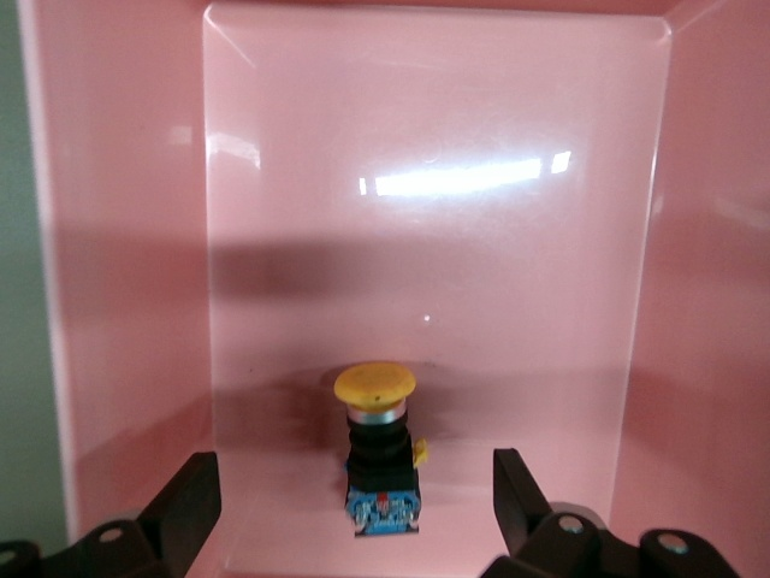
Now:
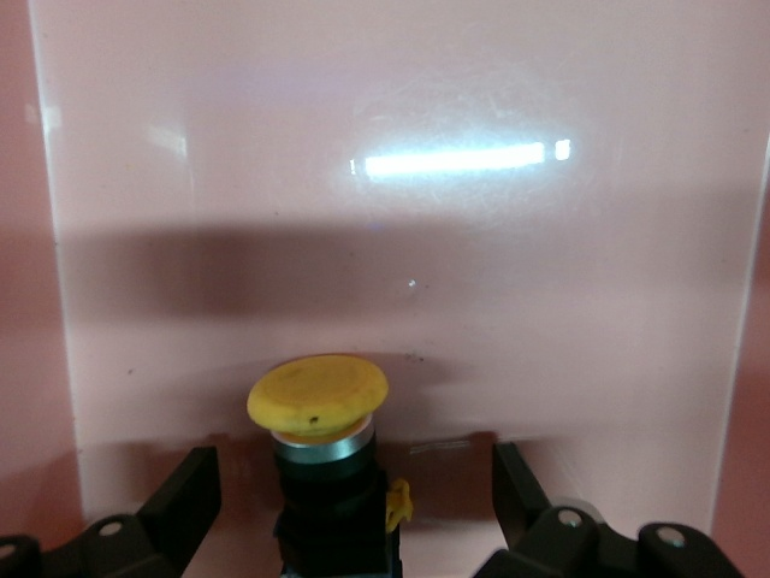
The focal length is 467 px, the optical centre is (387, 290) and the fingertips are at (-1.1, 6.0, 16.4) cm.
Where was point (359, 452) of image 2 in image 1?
[398, 419]
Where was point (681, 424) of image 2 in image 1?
[595, 414]
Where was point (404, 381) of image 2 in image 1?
[423, 380]
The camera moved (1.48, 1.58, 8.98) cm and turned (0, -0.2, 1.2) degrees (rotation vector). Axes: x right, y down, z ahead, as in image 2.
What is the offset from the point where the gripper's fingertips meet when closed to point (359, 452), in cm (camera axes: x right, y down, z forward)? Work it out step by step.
In image 1: (398, 419)
Lens distortion: small
With the camera's turn undone = (398, 419) rotated by (0, 0.2, -1.2) degrees = (402, 419)
Parallax in x = 402 - 359 = 43 px
Pixels from centre = 402 - 387 = 15 px
Depth = (focal length * move right - pixels from centre * move ahead) / parallax = (467 * 1.48 - 15 * 8.98) / 43 = (691.16 - 134.7) / 43 = 556.46 / 43 = 12.9 cm
Right of the camera = (x - centre x) * depth / focal length = (359 - 387) * 12.9 / 467 = -0.8 cm
Down from the camera = (y - centre y) * depth / focal length = (452 - 290) * 12.9 / 467 = 4.5 cm
Offset = (right, down, depth) - fingertips = (-0.8, 4.5, 12.9) - (-1.1, 6.0, 16.4) = (0.3, -1.5, -3.5) cm
Is that point where the fingertips would close? no
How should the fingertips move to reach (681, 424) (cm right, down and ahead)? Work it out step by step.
In image 1: (595, 414)
Lens distortion: small
With the camera's turn undone = (595, 414) rotated by (0, 0.2, -1.2) degrees = (600, 410)
Parallax in x = 600 - 681 = -81 px
Pixels from centre = 600 - 387 = 213 px
Depth = (focal length * move right - pixels from centre * move ahead) / parallax = (467 * 1.48 - 213 * 8.98) / (-81) = (691.16 - 1912.74) / (-81) = -1221.58 / (-81) = 15.1 cm
Right of the camera = (x - centre x) * depth / focal length = (681 - 387) * 15.1 / 467 = 9.5 cm
Down from the camera = (y - centre y) * depth / focal length = (424 - 290) * 15.1 / 467 = 4.3 cm
Offset = (right, down, depth) - fingertips = (9.5, 4.3, 15.1) - (-1.1, 6.0, 16.4) = (10.6, -1.7, -1.3) cm
Is that point where the fingertips would close? no
